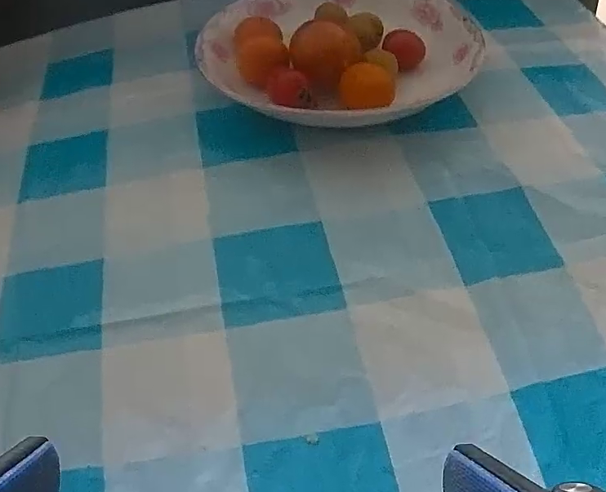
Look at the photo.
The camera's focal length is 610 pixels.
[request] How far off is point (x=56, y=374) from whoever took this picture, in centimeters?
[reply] 25.4 centimeters.
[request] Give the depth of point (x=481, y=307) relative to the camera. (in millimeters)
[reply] 271 millimeters.
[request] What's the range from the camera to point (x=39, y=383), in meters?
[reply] 0.250 meters.
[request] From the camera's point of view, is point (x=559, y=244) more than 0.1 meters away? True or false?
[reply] True.
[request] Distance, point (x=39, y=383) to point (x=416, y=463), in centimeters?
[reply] 16.6 centimeters.
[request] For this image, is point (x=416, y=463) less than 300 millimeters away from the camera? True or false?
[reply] True.
